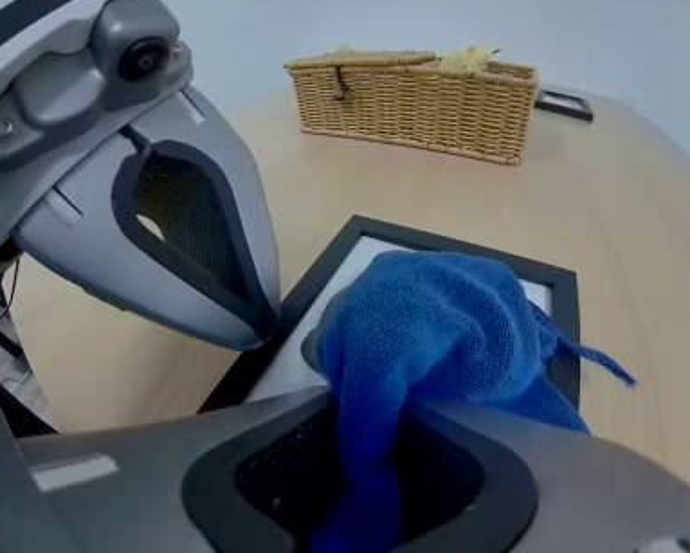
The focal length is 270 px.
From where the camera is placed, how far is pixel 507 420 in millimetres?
69

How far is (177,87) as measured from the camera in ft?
0.292

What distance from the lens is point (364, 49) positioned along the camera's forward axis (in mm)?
695

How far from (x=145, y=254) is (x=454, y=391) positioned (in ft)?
0.400

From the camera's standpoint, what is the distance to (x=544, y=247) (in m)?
0.163

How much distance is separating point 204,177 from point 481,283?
122 mm

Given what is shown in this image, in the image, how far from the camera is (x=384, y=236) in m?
0.178

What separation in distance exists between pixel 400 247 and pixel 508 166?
0.182m

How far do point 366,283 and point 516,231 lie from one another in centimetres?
14.4

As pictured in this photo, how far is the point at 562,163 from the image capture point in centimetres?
24.0

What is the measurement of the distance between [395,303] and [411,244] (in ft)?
0.280

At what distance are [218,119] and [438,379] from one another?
143mm

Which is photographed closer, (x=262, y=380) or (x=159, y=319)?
(x=159, y=319)

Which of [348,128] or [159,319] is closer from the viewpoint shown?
[159,319]

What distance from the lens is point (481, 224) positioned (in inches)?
7.42

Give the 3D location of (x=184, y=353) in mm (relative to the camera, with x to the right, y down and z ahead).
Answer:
(-96, 47, 150)

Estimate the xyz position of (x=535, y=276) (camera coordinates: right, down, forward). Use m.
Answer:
(0.111, 0.001, 0.138)

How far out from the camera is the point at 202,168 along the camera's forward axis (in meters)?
0.102

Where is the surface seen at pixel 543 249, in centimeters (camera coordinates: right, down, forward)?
(13.8, -1.7, 16.2)

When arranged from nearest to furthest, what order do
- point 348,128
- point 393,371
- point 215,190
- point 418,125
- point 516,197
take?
point 393,371 → point 215,190 → point 516,197 → point 418,125 → point 348,128

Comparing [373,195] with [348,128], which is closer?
[373,195]

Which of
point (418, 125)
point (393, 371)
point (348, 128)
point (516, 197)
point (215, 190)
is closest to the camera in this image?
point (393, 371)

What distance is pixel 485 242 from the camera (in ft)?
0.572
